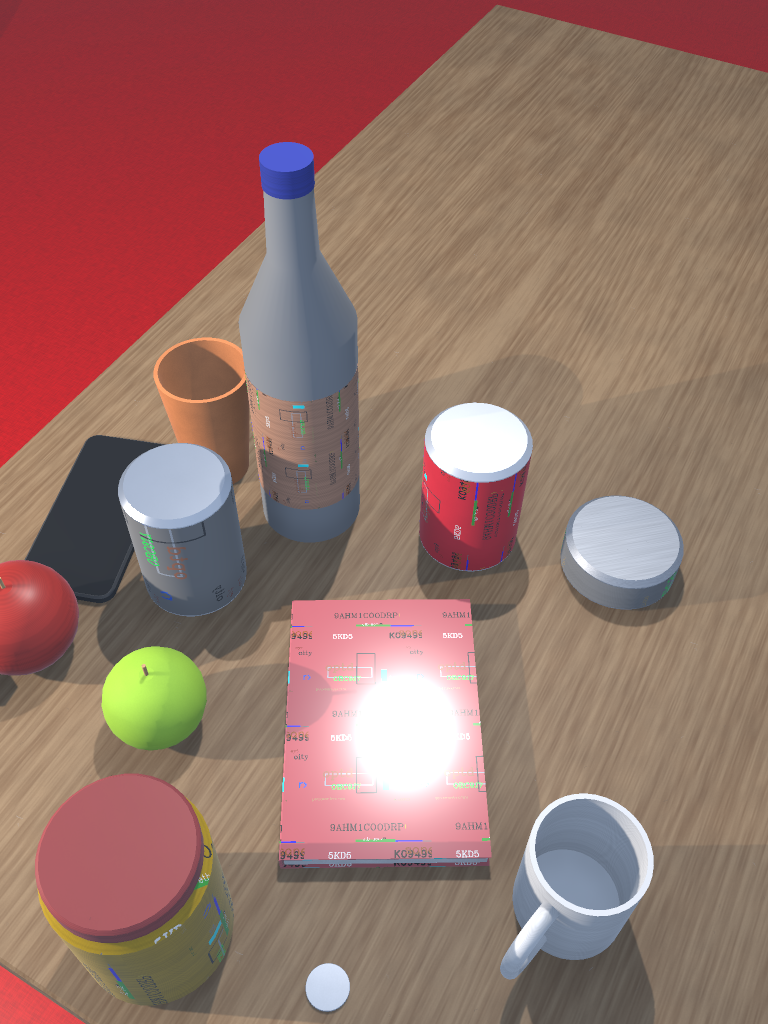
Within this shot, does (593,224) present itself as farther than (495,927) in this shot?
Yes

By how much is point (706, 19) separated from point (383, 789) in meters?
2.768

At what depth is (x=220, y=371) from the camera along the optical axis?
761 mm

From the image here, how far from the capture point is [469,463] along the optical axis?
2.164ft

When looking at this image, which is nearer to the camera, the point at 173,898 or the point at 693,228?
the point at 173,898

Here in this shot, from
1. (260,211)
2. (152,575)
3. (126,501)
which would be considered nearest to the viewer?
(126,501)

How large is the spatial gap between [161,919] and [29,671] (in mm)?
245

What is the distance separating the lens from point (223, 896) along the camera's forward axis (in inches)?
21.00

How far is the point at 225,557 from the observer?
676mm

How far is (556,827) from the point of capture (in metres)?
0.572

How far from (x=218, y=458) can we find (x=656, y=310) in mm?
482

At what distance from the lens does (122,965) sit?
0.482 meters

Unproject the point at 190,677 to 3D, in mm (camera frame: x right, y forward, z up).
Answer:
(-122, 623, -104)

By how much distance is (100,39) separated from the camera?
262.9 centimetres

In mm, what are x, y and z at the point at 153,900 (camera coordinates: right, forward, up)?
(-108, 465, -183)

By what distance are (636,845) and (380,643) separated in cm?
21.9

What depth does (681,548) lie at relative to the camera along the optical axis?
0.713 meters
